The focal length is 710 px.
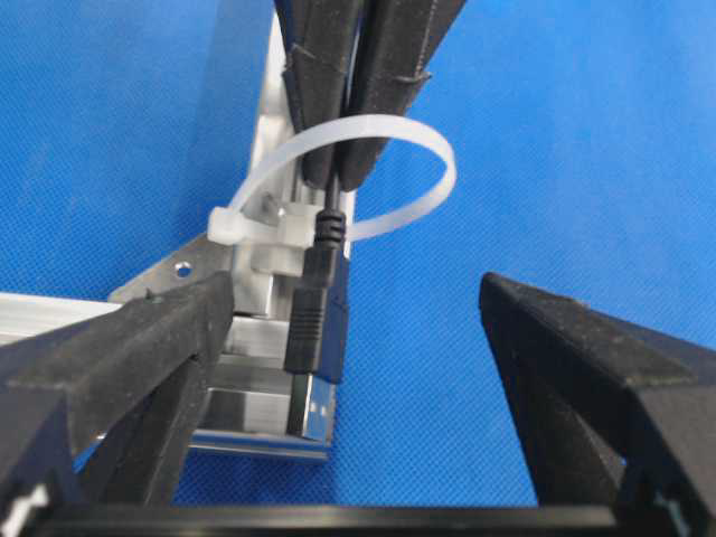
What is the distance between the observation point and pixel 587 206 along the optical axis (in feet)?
0.767

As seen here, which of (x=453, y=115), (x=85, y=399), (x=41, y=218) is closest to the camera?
(x=85, y=399)

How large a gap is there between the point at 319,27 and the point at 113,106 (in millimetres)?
102

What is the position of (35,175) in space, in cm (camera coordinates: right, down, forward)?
(-9.3, -2.7, 21.4)

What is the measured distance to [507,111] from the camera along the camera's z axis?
0.246 meters

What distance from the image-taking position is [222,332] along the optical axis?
15.3 centimetres

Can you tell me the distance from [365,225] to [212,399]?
0.055 m

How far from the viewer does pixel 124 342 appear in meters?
0.098

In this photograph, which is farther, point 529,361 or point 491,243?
point 491,243

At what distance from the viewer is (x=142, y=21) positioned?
0.791 feet

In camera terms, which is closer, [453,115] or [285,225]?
[285,225]

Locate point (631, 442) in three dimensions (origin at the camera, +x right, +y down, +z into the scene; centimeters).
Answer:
(3.4, 2.1, 8.3)

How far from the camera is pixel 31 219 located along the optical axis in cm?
20.8

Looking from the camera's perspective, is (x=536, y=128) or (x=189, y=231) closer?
(x=189, y=231)

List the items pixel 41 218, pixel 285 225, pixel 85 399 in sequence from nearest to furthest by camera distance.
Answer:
1. pixel 85 399
2. pixel 285 225
3. pixel 41 218

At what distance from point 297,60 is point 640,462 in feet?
0.358

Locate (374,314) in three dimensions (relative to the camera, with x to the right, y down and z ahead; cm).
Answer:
(0.8, 1.5, 20.9)

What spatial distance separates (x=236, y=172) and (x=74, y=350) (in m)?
0.136

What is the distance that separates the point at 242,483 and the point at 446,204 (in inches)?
4.16

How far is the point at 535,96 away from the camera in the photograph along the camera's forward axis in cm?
25.0

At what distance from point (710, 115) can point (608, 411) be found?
207mm

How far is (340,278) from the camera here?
161 millimetres

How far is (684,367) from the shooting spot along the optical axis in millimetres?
88
